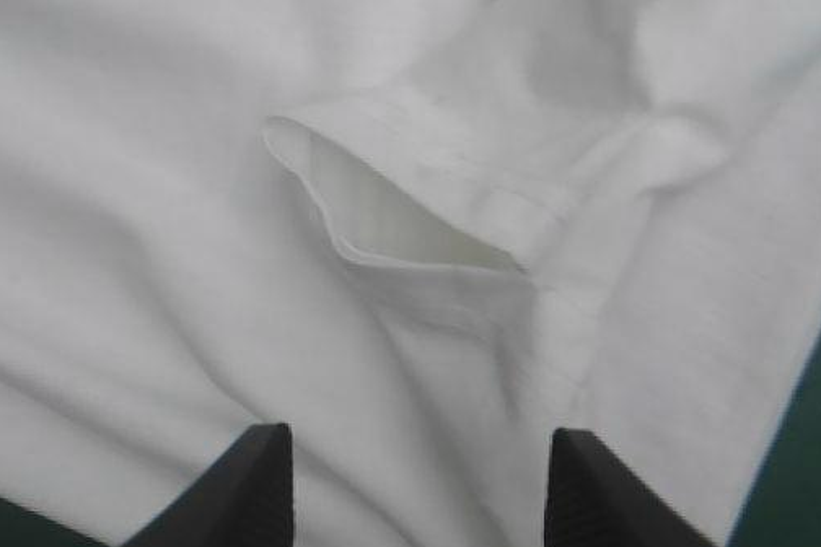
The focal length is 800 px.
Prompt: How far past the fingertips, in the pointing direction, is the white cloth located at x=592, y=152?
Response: 101 millimetres

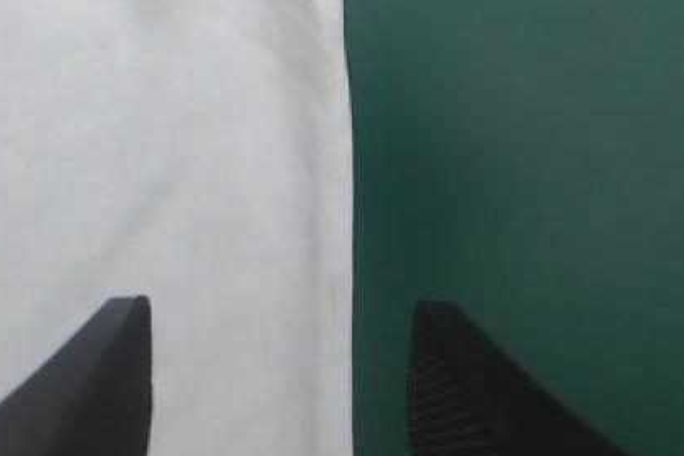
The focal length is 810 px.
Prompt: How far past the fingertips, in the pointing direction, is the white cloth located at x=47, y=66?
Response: 126 millimetres

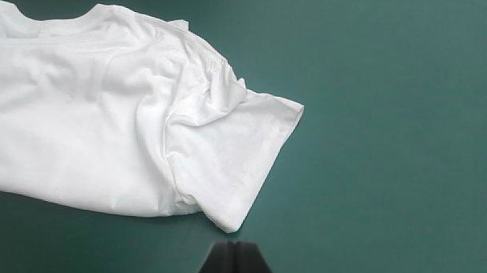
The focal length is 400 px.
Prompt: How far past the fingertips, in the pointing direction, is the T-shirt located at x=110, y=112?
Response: 367 millimetres

